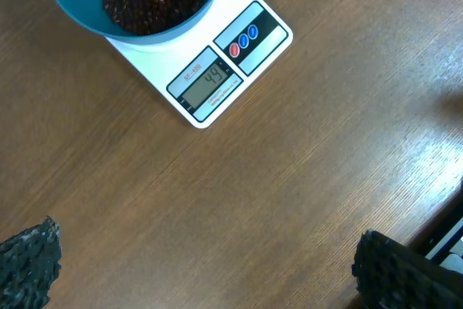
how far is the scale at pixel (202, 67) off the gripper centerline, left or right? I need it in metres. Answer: left by 0.01
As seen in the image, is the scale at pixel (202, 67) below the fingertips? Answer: no
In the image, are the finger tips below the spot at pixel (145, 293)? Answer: no
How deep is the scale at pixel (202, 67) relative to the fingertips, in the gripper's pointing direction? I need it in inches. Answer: 11
